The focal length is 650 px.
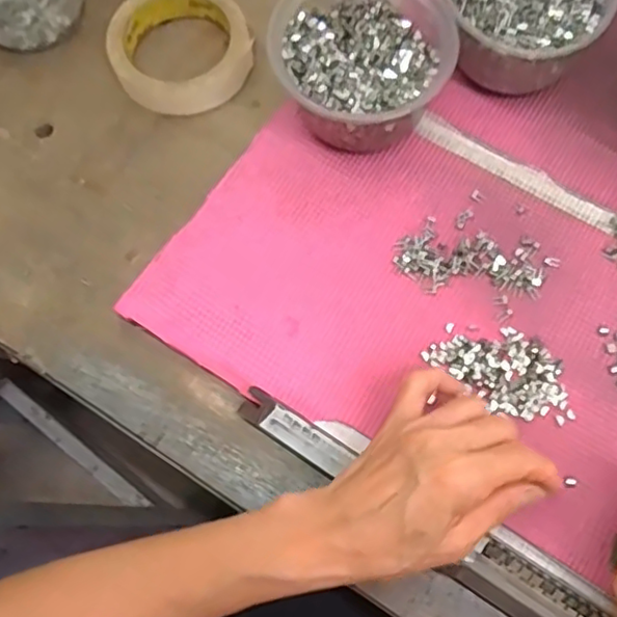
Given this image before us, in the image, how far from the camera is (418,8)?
1.525 ft

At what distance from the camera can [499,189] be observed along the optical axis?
1.488 ft

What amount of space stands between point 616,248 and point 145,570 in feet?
1.148

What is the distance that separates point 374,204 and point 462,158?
71 mm

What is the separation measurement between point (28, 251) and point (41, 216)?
27 mm

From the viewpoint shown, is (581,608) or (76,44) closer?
(581,608)

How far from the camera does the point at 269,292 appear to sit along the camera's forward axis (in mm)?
431

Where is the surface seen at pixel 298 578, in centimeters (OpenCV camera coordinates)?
(-0.5, 13.3, 30.5)

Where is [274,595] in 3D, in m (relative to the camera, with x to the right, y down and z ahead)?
(-0.017, 0.145, 0.312)

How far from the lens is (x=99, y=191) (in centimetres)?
48.7

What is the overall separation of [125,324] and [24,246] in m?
0.095

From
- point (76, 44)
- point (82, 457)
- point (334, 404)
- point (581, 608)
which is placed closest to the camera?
point (581, 608)

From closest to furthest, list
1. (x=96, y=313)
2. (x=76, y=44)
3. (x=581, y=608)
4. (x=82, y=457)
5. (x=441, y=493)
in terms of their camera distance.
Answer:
(x=441, y=493) < (x=581, y=608) < (x=96, y=313) < (x=76, y=44) < (x=82, y=457)

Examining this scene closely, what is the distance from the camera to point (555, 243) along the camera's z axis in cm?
43.3

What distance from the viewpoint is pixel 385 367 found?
0.407 meters

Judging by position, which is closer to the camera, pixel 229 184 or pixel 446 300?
pixel 446 300

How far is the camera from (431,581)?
1.186ft

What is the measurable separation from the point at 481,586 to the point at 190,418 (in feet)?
0.675

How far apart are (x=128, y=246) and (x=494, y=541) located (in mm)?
308

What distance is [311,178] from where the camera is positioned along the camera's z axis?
46.6 cm

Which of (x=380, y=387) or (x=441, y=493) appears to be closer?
(x=441, y=493)

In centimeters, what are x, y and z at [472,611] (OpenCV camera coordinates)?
(9.6, 17.8, 35.3)

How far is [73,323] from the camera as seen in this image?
446 millimetres
